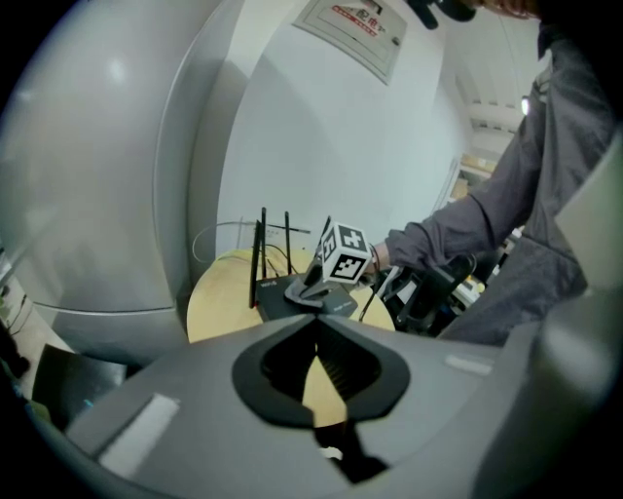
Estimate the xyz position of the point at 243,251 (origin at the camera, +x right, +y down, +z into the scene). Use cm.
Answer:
(-25.1, 1.3, 49.5)

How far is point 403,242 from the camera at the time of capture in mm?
256

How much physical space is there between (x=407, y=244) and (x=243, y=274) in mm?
423

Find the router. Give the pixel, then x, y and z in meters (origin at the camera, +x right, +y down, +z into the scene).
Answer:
(276, 289), at (-0.091, 0.102, 0.347)

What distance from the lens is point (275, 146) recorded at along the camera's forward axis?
43.4cm

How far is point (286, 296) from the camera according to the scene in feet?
1.092

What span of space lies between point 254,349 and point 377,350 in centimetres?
5.9

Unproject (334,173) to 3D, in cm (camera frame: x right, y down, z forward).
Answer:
(8.3, -30.5, 56.2)

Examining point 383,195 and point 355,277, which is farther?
point 383,195

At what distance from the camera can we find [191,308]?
248mm

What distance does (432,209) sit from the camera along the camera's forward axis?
1000mm

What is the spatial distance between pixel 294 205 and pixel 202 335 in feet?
1.667

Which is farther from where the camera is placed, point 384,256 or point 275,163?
point 275,163

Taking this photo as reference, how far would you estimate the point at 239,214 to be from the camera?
0.509m

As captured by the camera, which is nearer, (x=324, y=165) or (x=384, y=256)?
(x=384, y=256)

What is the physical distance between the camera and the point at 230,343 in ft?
0.206

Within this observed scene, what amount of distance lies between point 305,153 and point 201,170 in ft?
1.477

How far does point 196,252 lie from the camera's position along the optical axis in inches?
25.46
